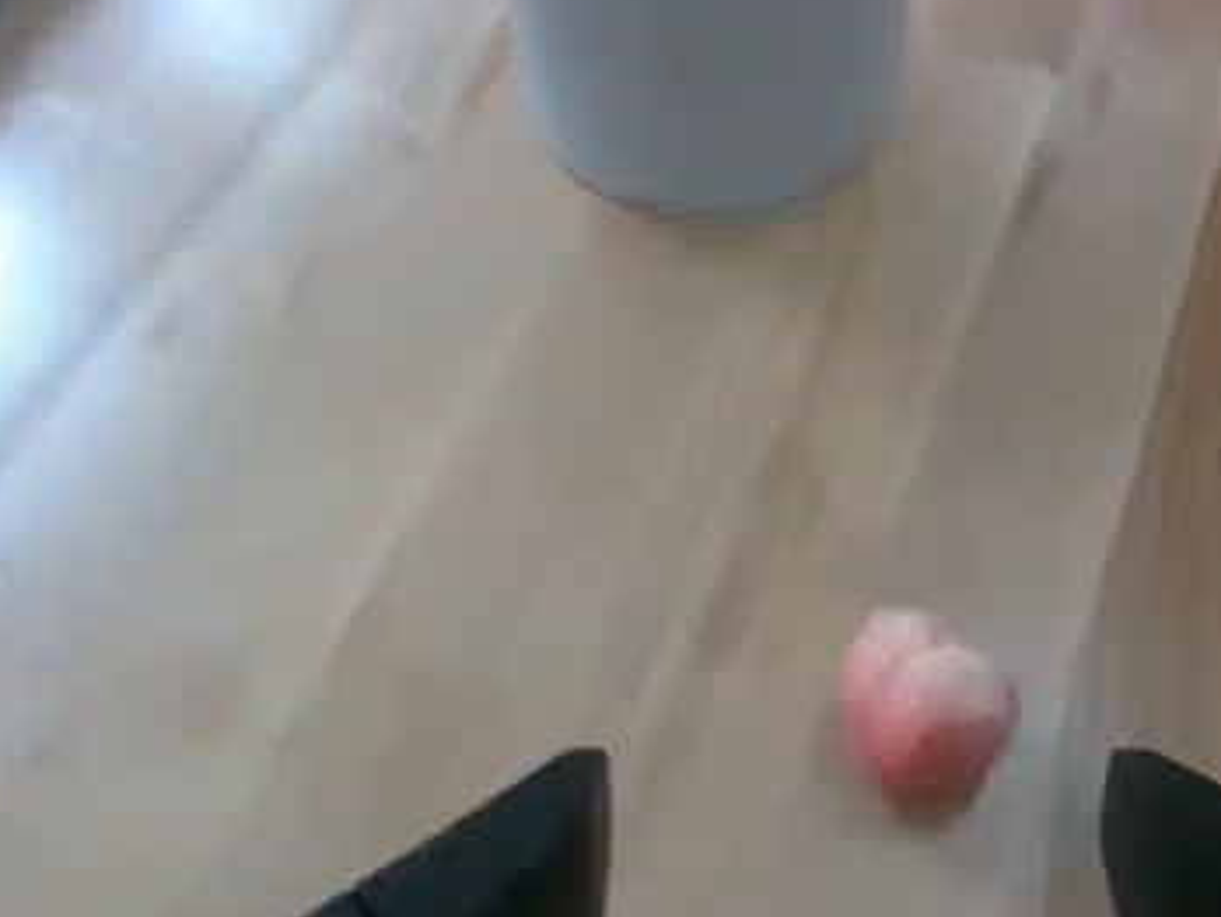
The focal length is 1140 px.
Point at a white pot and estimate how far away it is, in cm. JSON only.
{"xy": [711, 78], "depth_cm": 23.5}
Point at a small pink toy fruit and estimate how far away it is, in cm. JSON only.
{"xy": [928, 694], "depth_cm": 18.6}
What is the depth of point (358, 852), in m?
0.20
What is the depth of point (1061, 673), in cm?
21.8
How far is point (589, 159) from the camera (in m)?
0.27
